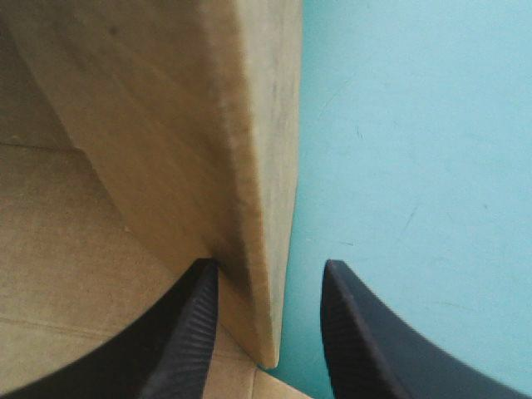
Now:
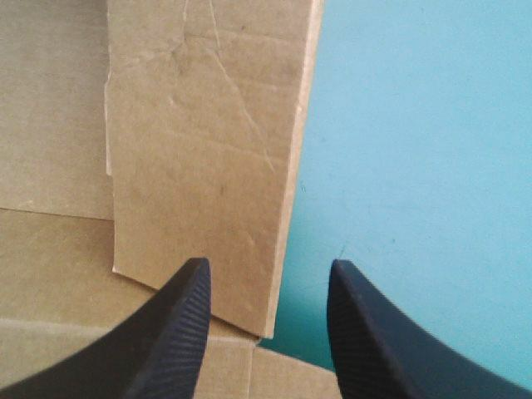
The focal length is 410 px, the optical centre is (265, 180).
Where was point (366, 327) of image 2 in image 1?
on the gripper
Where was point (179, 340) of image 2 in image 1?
on the gripper
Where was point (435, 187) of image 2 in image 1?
out of view
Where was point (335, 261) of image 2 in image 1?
on the gripper
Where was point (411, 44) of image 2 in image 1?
out of view
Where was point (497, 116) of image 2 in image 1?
out of view
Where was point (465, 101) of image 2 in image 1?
out of view
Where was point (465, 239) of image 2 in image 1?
out of view
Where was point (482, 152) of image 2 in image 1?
out of view
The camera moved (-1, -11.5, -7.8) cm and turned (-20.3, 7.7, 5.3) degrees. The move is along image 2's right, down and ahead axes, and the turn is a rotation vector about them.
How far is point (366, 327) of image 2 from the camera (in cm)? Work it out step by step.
Same point in image 1: it moves with the camera, so can't triangulate
Estimated depth ~ 8.5 cm
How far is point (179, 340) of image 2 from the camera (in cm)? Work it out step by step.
Same point in image 1: it moves with the camera, so can't triangulate
Estimated depth ~ 8.6 cm
